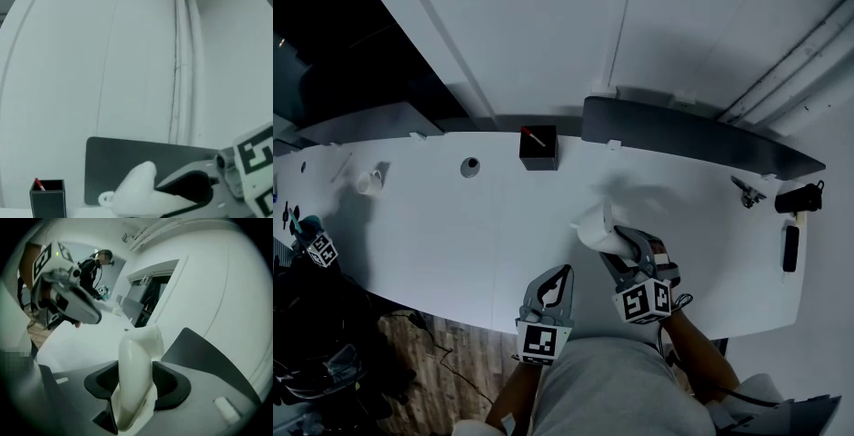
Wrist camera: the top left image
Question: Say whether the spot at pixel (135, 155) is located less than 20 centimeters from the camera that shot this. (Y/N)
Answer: N.

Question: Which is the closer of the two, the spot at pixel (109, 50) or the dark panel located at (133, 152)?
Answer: The dark panel located at (133, 152).

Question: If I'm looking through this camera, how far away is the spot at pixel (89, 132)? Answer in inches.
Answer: 23 inches.

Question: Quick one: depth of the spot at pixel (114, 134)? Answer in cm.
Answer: 66 centimeters.

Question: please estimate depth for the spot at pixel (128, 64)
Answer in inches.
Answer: 30 inches.

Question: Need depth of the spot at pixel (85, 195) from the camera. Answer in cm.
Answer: 32 centimeters.

